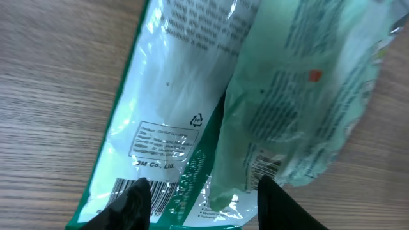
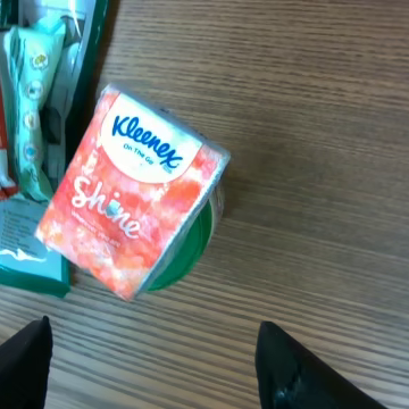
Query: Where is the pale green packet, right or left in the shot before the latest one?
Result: right
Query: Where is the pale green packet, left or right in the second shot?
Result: left
